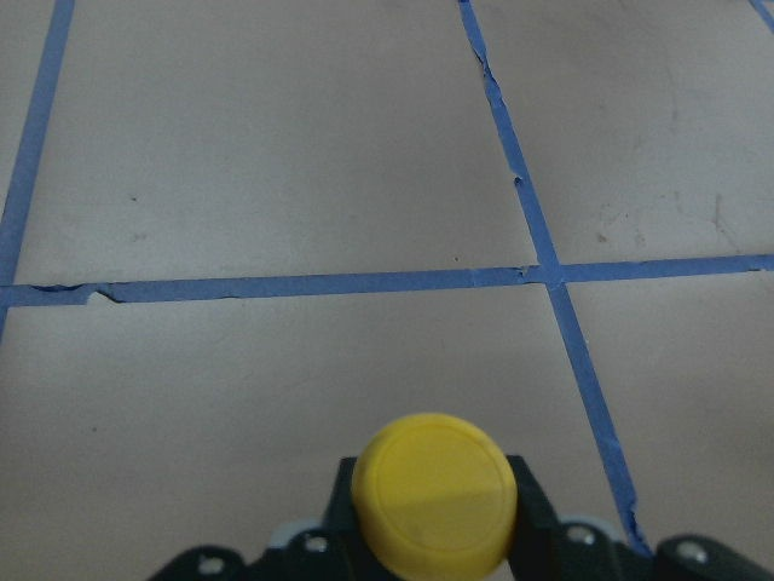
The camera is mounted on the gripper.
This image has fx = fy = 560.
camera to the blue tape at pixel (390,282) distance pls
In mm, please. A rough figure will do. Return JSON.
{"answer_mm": 257}
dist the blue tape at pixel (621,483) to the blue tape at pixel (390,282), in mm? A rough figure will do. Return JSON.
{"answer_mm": 128}
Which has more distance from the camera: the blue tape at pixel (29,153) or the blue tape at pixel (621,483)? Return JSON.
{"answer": "blue tape at pixel (29,153)"}
